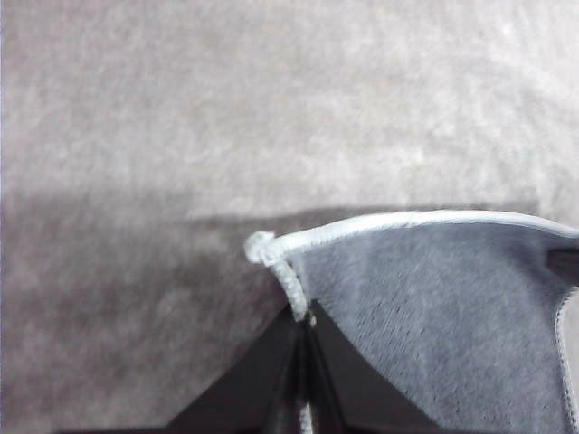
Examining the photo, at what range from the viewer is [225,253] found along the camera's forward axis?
136 millimetres

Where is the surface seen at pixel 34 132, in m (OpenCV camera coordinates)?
(-0.070, -0.022, 0.109)

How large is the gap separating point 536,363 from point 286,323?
0.196 m

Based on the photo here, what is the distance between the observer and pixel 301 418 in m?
0.121

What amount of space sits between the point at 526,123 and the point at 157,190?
0.889ft

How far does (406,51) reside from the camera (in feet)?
0.714

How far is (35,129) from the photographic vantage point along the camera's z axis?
0.357 feet

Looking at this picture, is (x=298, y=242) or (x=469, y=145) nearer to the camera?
(x=298, y=242)

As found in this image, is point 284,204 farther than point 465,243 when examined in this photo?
No

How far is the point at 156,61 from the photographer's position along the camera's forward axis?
0.132m

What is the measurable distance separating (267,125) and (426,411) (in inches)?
5.47

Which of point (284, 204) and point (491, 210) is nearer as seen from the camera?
point (284, 204)

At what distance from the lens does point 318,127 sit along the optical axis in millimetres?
171

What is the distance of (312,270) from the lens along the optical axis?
15.4 centimetres

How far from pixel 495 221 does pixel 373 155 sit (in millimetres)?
84

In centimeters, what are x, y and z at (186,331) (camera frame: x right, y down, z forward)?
(-3.4, 3.5, 12.4)

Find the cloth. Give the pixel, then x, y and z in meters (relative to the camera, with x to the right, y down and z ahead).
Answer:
(434, 307), at (0.063, 0.043, 0.193)

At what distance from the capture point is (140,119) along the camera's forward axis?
0.414 feet
